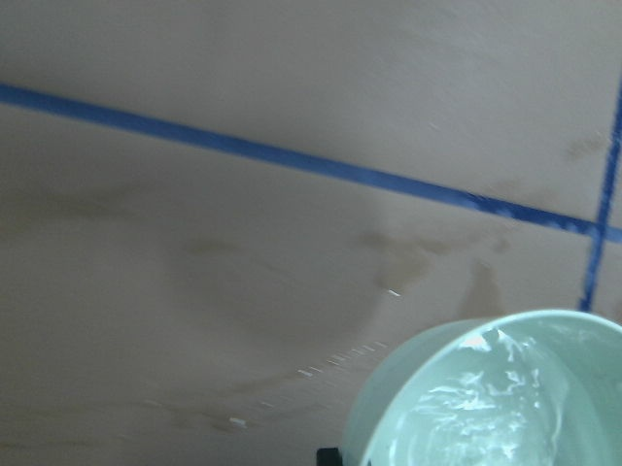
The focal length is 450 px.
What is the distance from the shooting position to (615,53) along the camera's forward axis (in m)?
0.300

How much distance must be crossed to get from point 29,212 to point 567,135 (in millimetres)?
321

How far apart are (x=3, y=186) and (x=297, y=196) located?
0.151m

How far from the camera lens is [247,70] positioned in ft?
0.825

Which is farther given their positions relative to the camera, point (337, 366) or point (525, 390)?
point (337, 366)

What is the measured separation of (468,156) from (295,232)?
118 millimetres

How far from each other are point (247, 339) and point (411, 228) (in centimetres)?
11.7

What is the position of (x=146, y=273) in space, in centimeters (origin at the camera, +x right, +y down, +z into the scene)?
(-8.9, 2.0, 24.3)

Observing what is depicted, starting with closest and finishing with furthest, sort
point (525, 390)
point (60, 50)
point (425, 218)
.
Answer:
1. point (525, 390)
2. point (60, 50)
3. point (425, 218)

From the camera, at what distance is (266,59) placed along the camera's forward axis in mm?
253

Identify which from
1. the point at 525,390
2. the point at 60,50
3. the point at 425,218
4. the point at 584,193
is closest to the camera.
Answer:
the point at 525,390

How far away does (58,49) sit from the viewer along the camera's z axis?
232mm

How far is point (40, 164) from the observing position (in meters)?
0.231

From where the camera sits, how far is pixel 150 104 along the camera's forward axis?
9.51 inches

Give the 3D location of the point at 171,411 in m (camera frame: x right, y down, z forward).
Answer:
(-0.077, 0.096, 0.248)

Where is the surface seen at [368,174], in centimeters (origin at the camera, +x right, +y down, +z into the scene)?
(3.4, -3.6, 26.7)

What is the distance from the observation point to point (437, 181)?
276 mm

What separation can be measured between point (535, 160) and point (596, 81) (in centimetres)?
7.1

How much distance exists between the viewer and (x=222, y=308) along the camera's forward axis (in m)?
0.252

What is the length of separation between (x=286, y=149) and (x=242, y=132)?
26 mm

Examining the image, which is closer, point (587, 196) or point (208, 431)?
point (208, 431)

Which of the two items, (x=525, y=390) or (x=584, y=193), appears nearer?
(x=525, y=390)

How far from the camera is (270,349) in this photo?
0.847 feet
